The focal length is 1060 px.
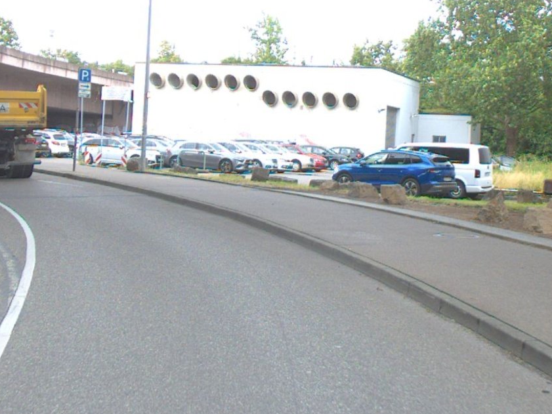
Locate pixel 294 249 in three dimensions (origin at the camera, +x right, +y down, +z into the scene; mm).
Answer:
(248, 544, 14315)

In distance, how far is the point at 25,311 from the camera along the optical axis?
9.42 metres

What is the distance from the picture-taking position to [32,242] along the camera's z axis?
15188 mm

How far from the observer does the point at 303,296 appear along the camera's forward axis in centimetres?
1026

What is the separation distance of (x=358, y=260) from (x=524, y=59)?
222ft

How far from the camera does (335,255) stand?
13.7m

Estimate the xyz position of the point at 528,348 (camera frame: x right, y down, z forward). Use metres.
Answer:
(1.83, 0.98, 7.72)

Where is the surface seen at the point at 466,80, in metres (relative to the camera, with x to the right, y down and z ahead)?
(14.31, -9.05, 78.79)

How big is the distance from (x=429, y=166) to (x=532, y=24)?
46544mm

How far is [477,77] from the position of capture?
76732mm

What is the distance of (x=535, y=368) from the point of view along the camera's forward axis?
7.20 m

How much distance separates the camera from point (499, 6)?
78.1 m

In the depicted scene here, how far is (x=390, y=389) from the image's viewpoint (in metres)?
6.64

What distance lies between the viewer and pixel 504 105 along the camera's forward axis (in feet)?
259

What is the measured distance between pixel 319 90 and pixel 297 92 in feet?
5.51
